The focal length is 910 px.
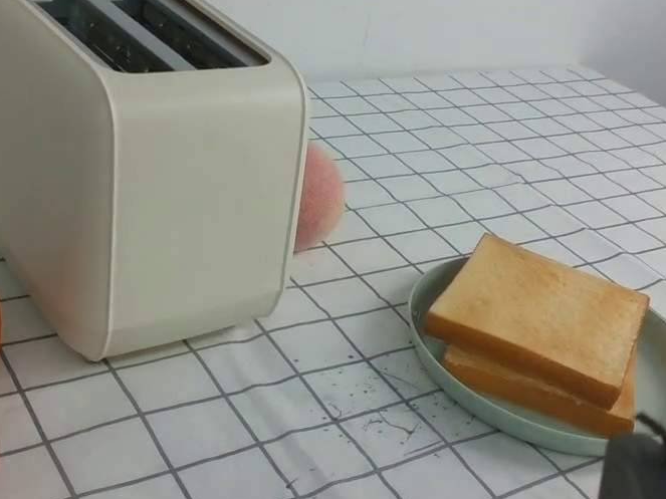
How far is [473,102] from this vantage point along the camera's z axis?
1063mm

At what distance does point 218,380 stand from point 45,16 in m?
0.215

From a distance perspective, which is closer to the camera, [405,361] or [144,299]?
[144,299]

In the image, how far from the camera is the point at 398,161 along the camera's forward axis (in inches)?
33.67

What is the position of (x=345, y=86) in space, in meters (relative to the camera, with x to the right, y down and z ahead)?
(0.013, -0.182, 1.018)

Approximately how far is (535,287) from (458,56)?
61.5 cm

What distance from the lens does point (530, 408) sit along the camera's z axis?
51.8cm

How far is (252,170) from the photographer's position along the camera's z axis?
0.477 m

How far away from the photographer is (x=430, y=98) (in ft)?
3.400

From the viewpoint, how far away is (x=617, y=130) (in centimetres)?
108.4

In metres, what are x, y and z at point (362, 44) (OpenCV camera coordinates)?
(0.033, -0.231, 1.026)

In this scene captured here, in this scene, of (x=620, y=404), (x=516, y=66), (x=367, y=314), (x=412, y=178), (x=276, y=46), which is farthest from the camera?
(x=516, y=66)

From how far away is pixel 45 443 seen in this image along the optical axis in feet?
1.449

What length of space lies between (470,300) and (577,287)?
0.073 meters

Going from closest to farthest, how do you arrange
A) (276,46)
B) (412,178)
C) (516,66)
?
1. (412,178)
2. (276,46)
3. (516,66)

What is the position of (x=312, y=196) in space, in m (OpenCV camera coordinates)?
(-0.013, -0.036, 0.605)

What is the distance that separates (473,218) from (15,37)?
0.427 m

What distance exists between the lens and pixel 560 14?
1192 millimetres

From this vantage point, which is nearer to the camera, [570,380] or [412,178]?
[570,380]

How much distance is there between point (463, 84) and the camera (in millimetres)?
1109

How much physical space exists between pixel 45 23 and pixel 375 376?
0.887 feet

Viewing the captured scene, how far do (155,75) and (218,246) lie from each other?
10.3cm

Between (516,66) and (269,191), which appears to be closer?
(269,191)
